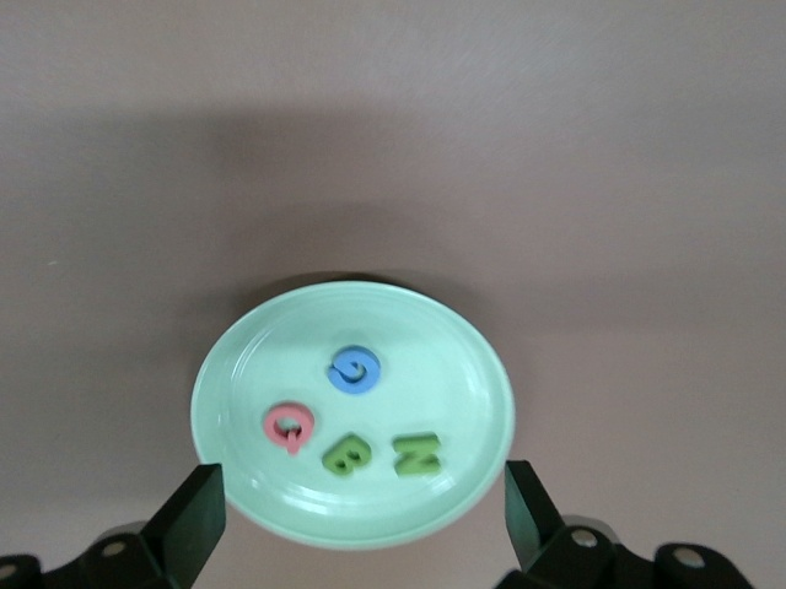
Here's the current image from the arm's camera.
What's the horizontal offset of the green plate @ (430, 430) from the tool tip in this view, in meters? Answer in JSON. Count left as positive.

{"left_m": -0.036}

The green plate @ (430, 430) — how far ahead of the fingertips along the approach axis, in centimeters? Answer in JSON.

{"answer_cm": 15.5}

